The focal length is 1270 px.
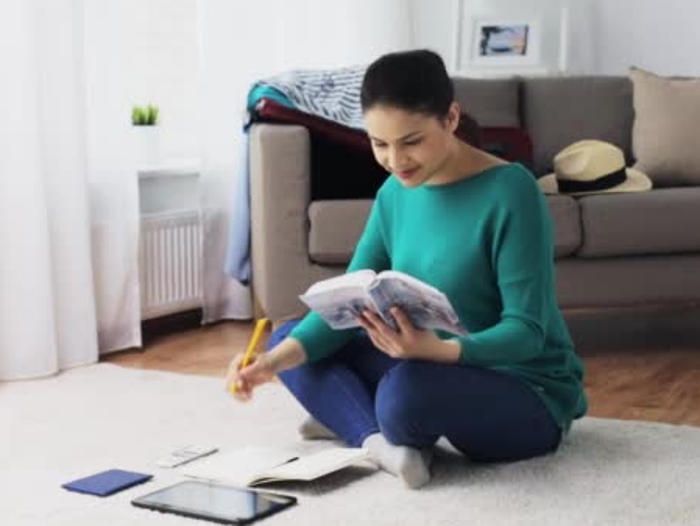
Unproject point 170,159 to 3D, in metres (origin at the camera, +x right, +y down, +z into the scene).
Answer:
(-0.58, -0.34, 4.15)

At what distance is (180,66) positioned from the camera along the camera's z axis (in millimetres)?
4163

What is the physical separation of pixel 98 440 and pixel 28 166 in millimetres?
924

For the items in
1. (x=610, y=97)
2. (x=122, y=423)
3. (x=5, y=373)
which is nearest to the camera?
(x=122, y=423)

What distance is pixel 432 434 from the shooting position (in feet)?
6.63

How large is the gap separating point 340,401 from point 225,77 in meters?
2.09

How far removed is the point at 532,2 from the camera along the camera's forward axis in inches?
185

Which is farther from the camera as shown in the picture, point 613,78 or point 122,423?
point 613,78

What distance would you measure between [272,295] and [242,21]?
116cm

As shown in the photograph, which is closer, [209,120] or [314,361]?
[314,361]

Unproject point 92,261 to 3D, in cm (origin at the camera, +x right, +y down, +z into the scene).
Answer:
(-70, 0, 346)

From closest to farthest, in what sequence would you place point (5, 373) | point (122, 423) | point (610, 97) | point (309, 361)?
point (309, 361) → point (122, 423) → point (5, 373) → point (610, 97)

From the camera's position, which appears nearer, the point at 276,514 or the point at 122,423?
the point at 276,514

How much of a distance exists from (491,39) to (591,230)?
1610 mm

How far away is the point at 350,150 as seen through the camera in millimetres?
3399

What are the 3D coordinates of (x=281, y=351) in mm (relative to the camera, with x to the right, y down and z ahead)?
(-113, 147, 2093)

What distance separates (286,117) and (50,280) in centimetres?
75

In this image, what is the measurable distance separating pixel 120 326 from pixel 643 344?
144 cm

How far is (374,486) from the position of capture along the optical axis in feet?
6.64

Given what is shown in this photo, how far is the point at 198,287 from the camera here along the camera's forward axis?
4.01 meters

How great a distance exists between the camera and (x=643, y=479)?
202 centimetres

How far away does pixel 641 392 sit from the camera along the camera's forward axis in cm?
281

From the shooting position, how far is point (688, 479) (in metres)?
2.02
